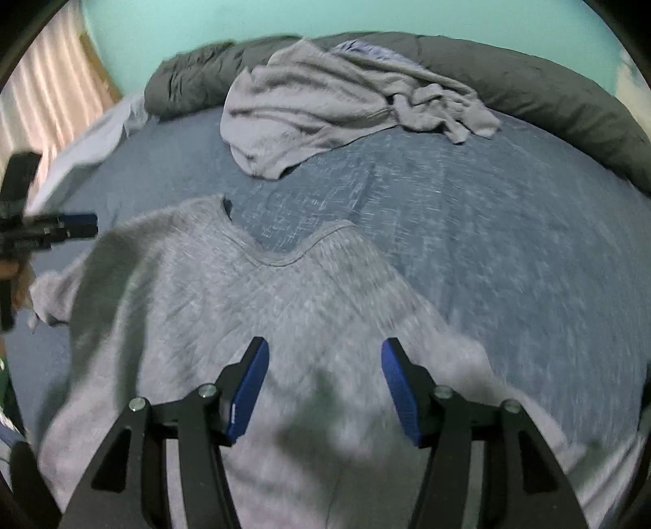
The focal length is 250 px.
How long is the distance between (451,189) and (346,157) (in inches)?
6.23

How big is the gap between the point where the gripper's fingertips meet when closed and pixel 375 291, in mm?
85

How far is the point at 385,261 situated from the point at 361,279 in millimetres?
28

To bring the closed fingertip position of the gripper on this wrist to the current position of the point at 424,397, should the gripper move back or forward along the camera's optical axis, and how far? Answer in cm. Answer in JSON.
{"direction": "back", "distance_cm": 5.4}

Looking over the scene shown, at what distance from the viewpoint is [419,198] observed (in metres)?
0.271

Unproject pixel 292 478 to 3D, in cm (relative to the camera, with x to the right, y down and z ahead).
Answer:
(-2.2, 13.6, 13.0)

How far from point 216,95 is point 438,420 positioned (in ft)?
2.739

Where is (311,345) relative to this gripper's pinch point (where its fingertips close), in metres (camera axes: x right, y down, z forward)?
(-0.011, 0.015, 0.061)

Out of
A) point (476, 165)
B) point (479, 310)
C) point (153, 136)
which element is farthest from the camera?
point (153, 136)

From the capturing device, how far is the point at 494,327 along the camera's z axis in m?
0.179

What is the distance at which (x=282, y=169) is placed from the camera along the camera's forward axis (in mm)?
325

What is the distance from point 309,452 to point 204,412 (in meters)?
0.111

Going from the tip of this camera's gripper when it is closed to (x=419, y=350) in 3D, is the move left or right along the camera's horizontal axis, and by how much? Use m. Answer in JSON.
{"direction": "right", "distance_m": 0.067}

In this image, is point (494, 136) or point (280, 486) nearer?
point (280, 486)

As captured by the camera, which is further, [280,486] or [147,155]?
[147,155]

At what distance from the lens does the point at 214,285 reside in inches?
9.40

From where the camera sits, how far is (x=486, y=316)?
0.186m

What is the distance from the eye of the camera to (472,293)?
0.655 ft

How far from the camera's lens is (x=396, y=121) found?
37.2cm

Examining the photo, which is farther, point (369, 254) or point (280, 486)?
point (369, 254)

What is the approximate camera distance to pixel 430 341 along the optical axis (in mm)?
169

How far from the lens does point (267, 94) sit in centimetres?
37.3

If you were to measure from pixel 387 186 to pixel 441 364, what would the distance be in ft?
0.725

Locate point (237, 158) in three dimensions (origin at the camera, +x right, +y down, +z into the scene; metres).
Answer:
(-0.145, -0.199, 0.361)

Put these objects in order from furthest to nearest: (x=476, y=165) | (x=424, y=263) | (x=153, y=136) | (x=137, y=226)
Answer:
(x=153, y=136)
(x=476, y=165)
(x=137, y=226)
(x=424, y=263)

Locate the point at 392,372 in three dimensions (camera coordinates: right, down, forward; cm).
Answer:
(2.9, 4.0, 9.9)

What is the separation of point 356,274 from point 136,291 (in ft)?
0.833
